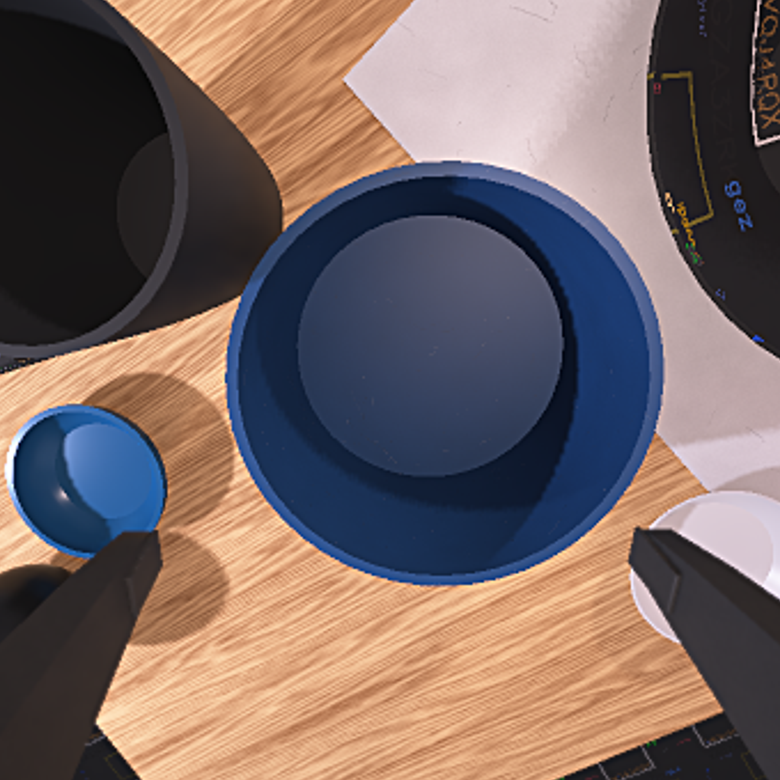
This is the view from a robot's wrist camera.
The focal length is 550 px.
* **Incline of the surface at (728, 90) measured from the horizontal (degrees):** 36
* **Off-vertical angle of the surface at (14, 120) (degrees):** 2
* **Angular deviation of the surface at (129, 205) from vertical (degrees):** 88
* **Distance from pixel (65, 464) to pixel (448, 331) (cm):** 22.4
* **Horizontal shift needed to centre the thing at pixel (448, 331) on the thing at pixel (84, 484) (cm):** 19.2
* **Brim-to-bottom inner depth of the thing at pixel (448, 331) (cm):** 9.2
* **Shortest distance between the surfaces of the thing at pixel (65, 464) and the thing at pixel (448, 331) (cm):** 7.5
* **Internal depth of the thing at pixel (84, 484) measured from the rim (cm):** 1.9
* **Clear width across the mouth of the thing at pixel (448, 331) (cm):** 14.2
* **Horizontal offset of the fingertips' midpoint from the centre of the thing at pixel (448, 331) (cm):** 1.5
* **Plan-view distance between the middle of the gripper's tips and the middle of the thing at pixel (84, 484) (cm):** 17.8
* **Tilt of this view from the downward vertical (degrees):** 13
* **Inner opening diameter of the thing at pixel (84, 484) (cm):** 8.0
